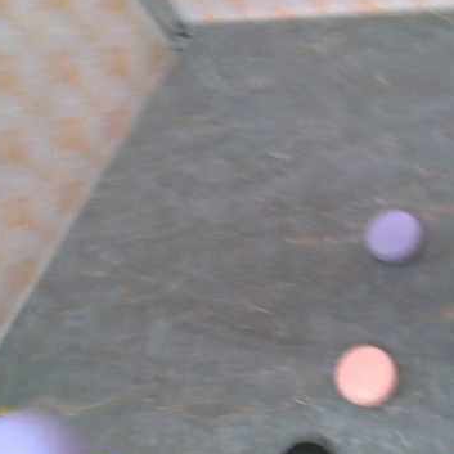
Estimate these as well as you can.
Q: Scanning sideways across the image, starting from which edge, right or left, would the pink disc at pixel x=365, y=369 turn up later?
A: Left
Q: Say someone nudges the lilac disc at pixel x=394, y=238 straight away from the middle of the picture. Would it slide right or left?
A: Right
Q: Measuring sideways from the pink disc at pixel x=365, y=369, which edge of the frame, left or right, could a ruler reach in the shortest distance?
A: Right
